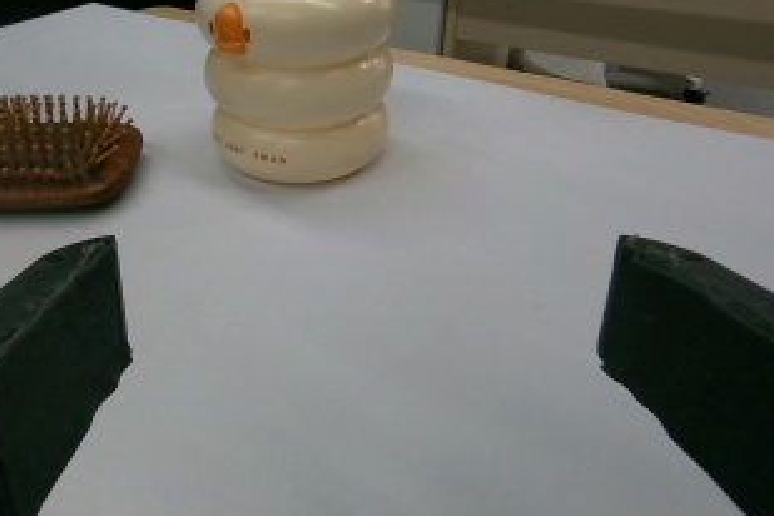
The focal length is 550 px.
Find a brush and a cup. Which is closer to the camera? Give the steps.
Brush: pixel (8, 154), depth ~ 28.2 cm
Cup: pixel (294, 16), depth ~ 24.4 cm
Compare the depths: 24.4 < 28.2
Closer: cup
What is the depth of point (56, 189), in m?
0.27
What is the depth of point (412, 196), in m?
0.29
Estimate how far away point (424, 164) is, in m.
0.32
